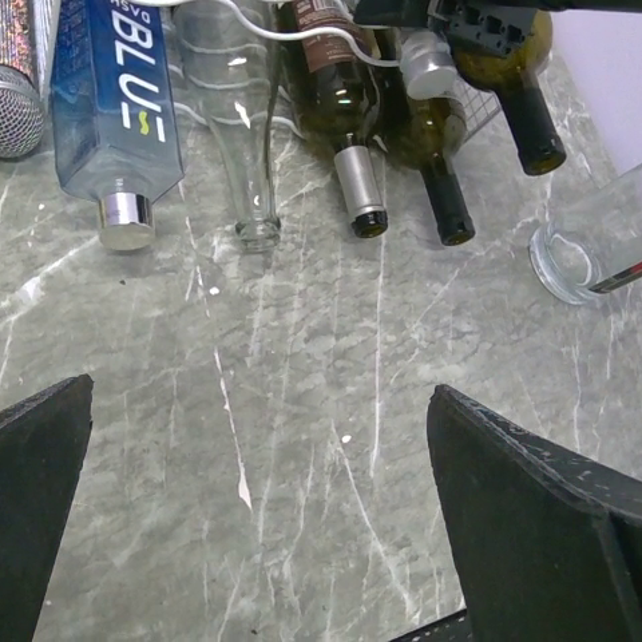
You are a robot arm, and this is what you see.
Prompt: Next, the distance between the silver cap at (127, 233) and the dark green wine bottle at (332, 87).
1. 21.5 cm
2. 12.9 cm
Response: 1. 21.5 cm

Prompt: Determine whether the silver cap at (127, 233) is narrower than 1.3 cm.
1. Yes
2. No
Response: 2. No

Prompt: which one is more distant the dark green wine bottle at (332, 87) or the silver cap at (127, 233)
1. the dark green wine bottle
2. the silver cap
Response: 1. the dark green wine bottle

